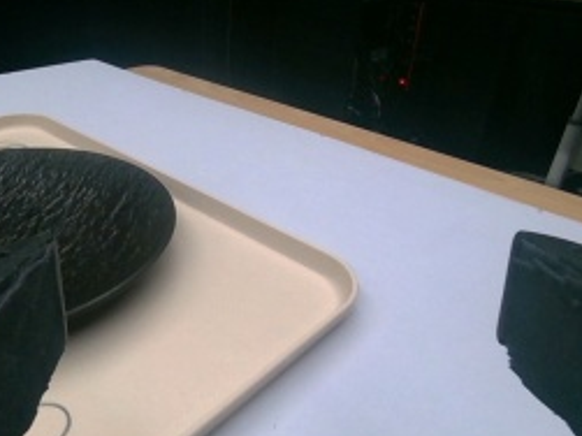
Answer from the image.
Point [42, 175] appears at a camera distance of 0.3 m.
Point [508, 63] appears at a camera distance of 1.7 m.
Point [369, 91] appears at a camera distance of 1.8 m.
